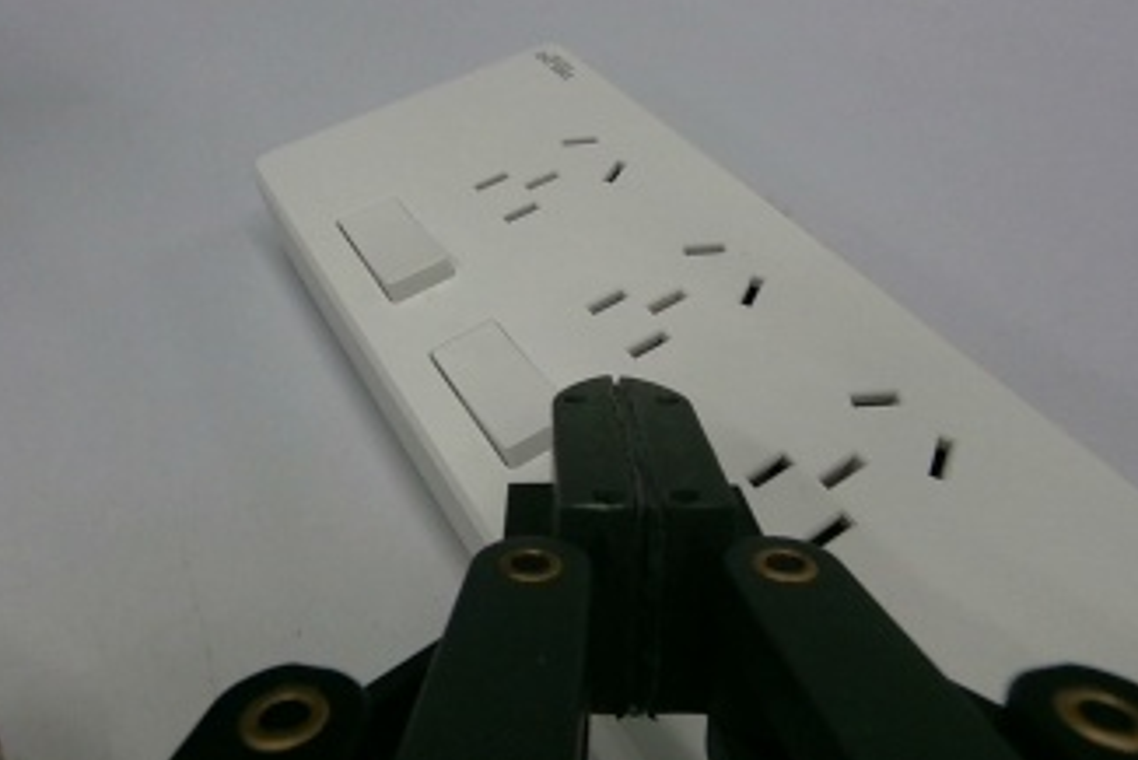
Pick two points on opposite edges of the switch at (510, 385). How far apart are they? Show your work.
Actual size ~ 1.4 cm
Endpoints: (469, 415), (535, 368)
Size in pixels = sqrt((535 - 469)**2 + (415 - 368)**2) = 81 px
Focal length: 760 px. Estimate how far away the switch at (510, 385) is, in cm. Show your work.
Distance from the camera = focal length * actual size / size in pixels = 760 * 1.4 / 81 = 13.1 cm
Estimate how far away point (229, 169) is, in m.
0.214
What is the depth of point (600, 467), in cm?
8.4
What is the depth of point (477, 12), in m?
0.258
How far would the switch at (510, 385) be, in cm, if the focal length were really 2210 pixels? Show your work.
Distance from the camera = focal length * actual size / size in pixels = 2210 * 1.4 / 81 = 38.2 cm
